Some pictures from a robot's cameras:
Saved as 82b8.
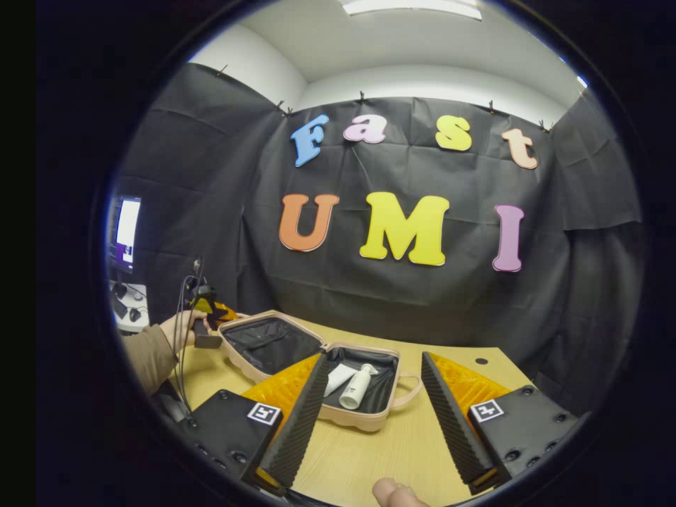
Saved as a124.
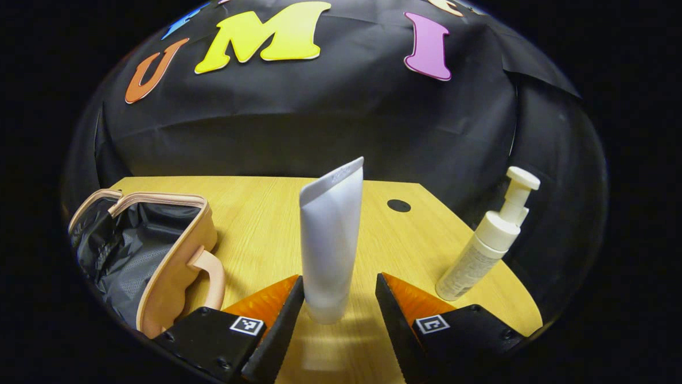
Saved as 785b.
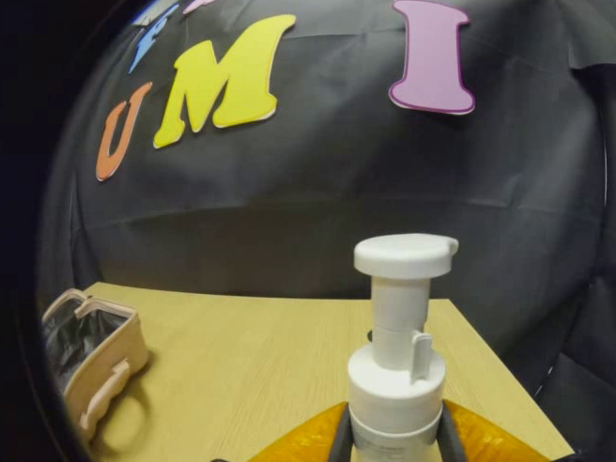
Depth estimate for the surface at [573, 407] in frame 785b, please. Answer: It's roughly 0.457 m from the lens.
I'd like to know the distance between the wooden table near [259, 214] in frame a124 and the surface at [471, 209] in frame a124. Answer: Roughly 0.686 m in a straight line.
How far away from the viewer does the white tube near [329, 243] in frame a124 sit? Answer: Its depth is about 0.089 m.
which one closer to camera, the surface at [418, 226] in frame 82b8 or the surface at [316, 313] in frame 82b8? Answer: It's the surface at [418, 226] in frame 82b8.
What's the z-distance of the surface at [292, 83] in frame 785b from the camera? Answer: Its depth is about 0.635 m.
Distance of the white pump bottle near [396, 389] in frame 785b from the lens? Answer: Estimated at 0.090 m.
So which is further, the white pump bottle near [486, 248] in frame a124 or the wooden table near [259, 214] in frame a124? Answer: The wooden table is more distant.
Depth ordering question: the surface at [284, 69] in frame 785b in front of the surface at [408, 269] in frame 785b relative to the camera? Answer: no
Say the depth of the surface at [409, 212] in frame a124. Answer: The camera is 0.349 m from the surface at [409, 212] in frame a124.
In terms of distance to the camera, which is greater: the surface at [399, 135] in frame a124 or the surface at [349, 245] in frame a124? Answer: The surface at [399, 135] in frame a124 is the more distant one.
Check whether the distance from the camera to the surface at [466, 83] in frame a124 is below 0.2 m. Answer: no
